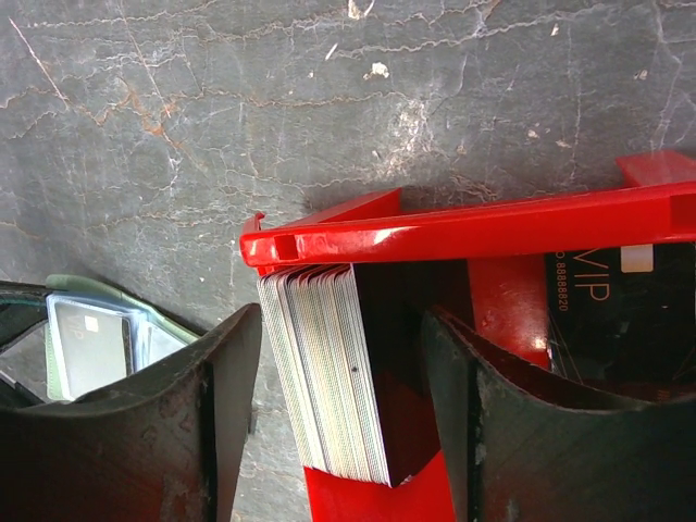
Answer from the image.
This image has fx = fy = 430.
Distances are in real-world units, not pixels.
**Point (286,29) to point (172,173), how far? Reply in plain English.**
Measured point to point, point (286,29) and point (172,173) are 104 mm apart.

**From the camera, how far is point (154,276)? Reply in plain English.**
Looking through the camera, point (154,276) is about 274 mm away.

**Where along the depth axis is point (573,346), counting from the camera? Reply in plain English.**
Measured from the camera, point (573,346) is 136 mm away.

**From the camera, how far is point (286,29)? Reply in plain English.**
The depth of point (286,29) is 183 mm.

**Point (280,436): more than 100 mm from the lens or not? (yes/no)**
Yes

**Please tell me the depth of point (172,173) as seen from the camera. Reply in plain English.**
Point (172,173) has a depth from the camera of 239 mm.

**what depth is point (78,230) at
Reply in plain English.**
As far as I can tell, point (78,230) is 297 mm from the camera.

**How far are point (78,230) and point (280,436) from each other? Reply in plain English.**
Straight-line distance, point (78,230) to point (280,436): 200 mm.

